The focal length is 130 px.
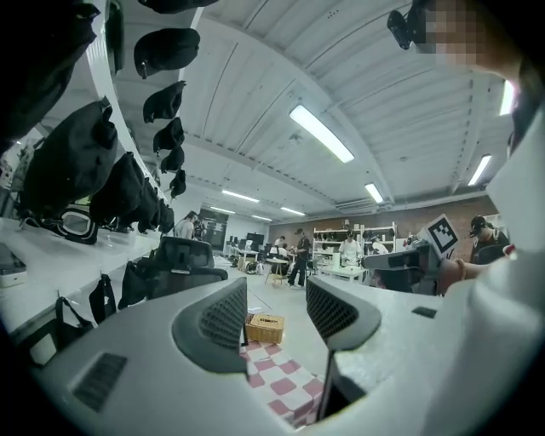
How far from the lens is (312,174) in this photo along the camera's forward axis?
9.672ft

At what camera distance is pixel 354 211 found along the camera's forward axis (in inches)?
163.42

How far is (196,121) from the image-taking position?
5.378 feet

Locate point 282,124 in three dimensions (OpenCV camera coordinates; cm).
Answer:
(11.7, -137.1, 170.3)

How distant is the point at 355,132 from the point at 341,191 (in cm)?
242.6

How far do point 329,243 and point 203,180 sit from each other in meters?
4.900

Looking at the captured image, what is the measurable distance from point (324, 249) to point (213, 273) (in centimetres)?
465.9

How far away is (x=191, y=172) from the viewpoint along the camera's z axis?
332.3cm

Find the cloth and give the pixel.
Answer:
[280,378]

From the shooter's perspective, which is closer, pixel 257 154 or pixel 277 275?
pixel 257 154

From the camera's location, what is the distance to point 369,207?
12.155ft

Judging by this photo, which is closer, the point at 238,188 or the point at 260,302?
the point at 260,302

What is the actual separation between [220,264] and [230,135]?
2211mm

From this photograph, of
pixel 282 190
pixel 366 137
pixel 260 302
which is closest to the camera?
pixel 366 137

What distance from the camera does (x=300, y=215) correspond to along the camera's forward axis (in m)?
5.027

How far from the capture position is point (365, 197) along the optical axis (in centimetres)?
366.1

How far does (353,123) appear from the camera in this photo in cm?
142.4

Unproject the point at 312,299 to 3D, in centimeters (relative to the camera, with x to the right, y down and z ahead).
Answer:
(3.3, 7.5, 10.0)
